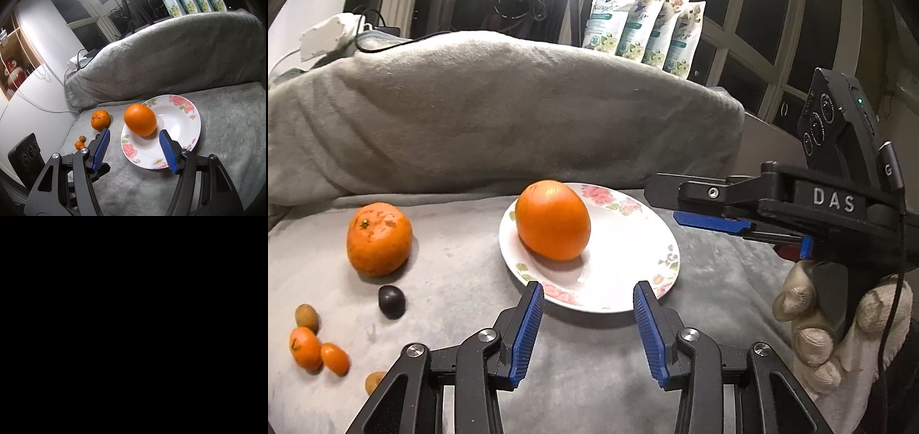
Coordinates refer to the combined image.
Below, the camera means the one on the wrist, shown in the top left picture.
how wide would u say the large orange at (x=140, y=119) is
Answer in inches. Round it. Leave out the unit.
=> 3
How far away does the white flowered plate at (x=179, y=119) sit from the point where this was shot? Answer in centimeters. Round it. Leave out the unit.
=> 21
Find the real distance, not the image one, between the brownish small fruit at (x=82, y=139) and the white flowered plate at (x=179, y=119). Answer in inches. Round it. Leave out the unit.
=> 13
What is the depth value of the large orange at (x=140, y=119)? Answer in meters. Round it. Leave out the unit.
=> 0.20
